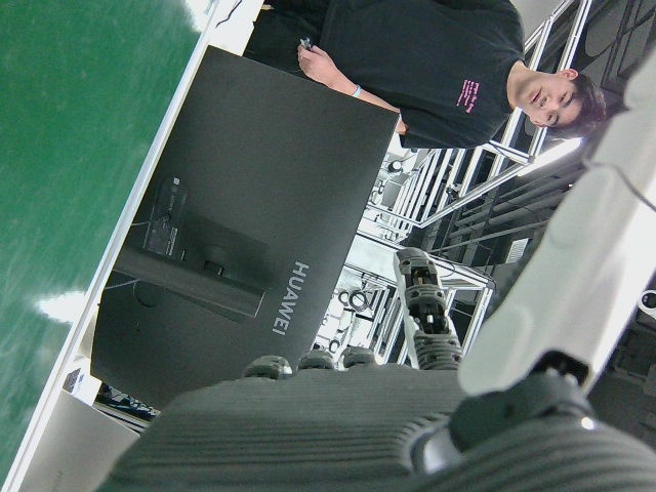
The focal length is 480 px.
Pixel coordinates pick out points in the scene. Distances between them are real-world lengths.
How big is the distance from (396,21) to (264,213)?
1142 mm

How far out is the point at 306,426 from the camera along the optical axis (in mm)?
84

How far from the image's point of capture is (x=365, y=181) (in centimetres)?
58.4

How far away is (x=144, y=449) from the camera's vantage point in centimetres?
8.0

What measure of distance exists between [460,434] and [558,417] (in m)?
0.016

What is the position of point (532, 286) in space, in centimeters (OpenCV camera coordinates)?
(3.2, 0.6, 7.4)

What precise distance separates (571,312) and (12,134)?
0.163 metres

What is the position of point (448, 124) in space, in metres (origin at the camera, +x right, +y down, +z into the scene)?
(0.399, -0.420, 1.596)

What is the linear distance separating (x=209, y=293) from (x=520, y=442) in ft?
1.734

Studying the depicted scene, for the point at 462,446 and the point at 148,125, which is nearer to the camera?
the point at 462,446

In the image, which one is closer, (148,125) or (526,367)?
(526,367)

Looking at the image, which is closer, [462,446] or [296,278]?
[462,446]

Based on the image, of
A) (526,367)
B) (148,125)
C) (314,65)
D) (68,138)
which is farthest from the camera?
(314,65)

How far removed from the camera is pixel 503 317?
0.076 m

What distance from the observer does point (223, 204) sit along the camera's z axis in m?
0.621

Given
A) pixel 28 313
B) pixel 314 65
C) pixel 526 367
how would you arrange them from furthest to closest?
pixel 314 65 → pixel 28 313 → pixel 526 367

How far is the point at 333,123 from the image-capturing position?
57.7cm

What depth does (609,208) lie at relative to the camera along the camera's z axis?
2.76 inches

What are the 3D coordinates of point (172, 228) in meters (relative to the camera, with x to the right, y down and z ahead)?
(-0.212, -0.029, 0.643)

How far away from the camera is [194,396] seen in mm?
93

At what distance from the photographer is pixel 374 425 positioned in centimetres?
8.4

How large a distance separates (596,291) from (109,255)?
0.253 m

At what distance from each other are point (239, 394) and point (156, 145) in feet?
0.687
